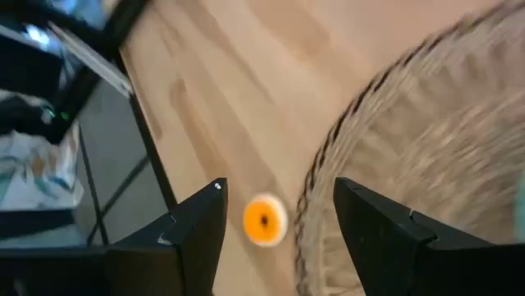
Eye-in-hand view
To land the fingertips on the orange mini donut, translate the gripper 0.006 m to the left, 0.106 m down and 0.129 m forward.
